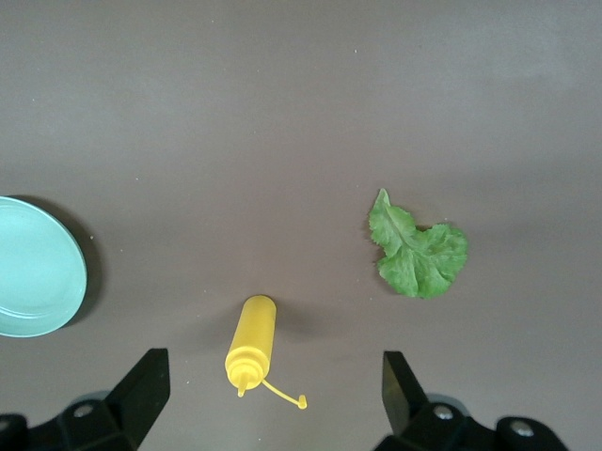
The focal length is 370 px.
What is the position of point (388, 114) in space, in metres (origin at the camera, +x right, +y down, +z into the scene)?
(0.107, -0.141, 0.452)

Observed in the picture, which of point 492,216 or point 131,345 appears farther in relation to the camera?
point 131,345

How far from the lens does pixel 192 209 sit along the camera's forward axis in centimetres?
48.0

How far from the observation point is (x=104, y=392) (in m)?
0.55

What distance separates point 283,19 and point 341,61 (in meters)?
0.08

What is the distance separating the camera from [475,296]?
52.0 cm

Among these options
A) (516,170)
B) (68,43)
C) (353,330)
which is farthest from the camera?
(353,330)

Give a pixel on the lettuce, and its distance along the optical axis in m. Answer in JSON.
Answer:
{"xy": [419, 258], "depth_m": 0.491}

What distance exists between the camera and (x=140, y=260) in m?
0.50

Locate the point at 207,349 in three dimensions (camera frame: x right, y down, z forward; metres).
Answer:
(-0.142, 0.182, 0.537)

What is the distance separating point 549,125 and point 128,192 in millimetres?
548

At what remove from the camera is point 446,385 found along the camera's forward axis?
1.836 feet

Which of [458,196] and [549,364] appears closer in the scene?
[458,196]

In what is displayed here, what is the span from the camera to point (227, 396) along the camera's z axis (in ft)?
1.83

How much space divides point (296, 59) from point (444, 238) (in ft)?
0.97

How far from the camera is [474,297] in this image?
0.52 m

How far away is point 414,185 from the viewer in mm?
477

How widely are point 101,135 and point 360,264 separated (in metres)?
0.38
